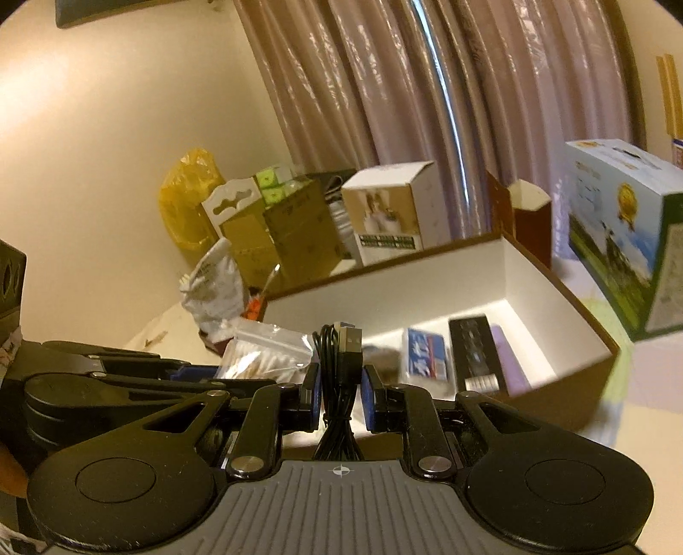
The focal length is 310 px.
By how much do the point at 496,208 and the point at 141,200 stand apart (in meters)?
1.512

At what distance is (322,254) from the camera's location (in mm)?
1352

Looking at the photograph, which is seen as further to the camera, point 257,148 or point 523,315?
point 257,148

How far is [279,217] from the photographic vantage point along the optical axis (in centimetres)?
112.2

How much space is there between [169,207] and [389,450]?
4.816 ft

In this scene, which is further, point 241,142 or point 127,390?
point 241,142

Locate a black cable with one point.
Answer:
(334, 385)

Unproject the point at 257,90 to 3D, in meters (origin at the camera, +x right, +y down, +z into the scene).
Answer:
(-0.507, -1.245, 1.608)

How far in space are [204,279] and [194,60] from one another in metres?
1.296

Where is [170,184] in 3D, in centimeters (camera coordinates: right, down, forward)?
(-78.8, -51.4, 126.3)

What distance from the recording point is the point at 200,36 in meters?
1.240

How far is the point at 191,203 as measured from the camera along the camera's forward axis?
1288 mm

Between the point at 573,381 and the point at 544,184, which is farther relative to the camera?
the point at 544,184

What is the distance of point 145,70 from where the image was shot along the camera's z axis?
1.091 metres

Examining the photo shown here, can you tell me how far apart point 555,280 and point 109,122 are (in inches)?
67.88

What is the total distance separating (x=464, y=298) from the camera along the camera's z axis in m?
0.429

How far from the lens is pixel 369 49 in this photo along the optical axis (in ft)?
3.595

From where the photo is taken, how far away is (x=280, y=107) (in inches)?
62.48
